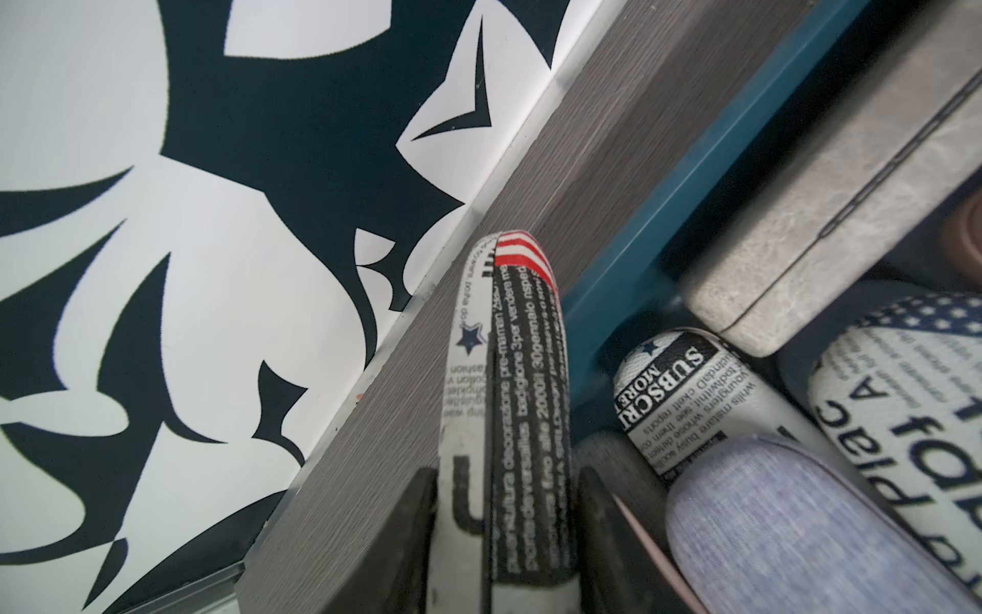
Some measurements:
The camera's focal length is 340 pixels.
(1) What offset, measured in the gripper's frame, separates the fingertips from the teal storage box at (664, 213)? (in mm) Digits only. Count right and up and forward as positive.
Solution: (+66, +53, +76)
